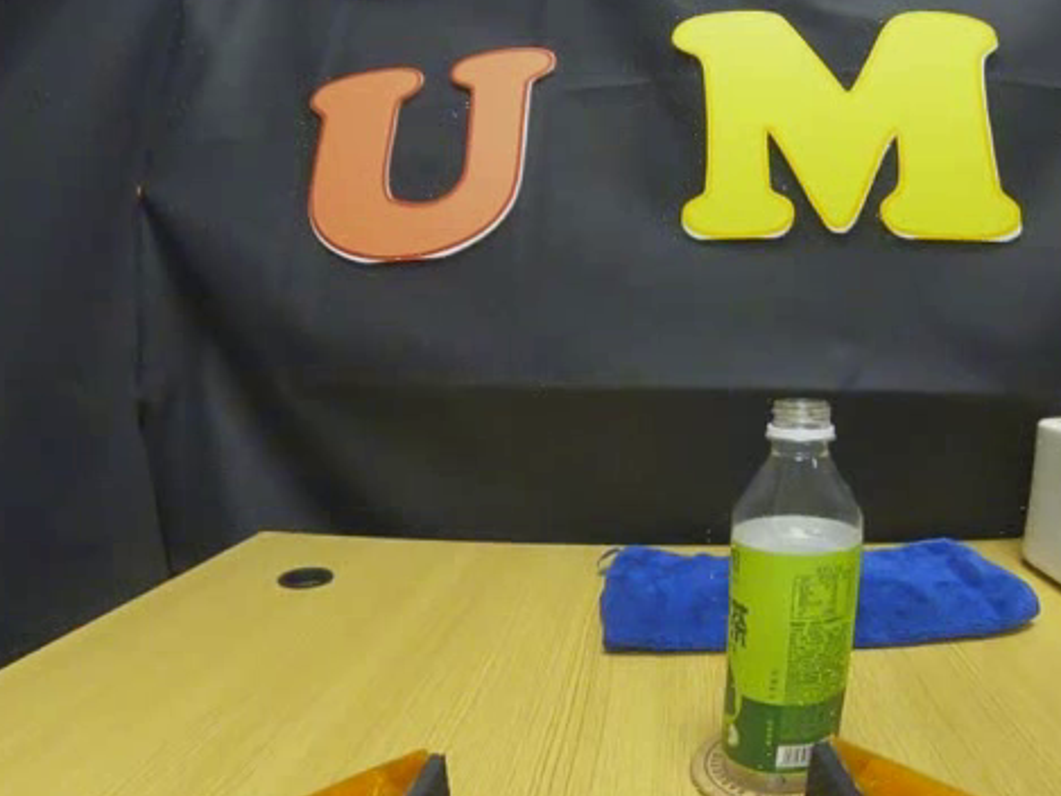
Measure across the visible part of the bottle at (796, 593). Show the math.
Physical size ≈ 5.3 cm
Edge pixels: (731, 588), (857, 599)
Size in pixels = √((857 - 731)² + (599 - 588)²) = 126 px
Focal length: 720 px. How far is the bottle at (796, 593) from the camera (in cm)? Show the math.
Distance = focal length × physical size / size in pixels = 720 × 5.3 / 126 = 30.3 cm
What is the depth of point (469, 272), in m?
0.686
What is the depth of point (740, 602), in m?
0.297
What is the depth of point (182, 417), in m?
0.740
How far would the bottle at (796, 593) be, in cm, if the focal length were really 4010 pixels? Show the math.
Distance = focal length × physical size / size in pixels = 4010 × 5.3 / 126 = 168.7 cm
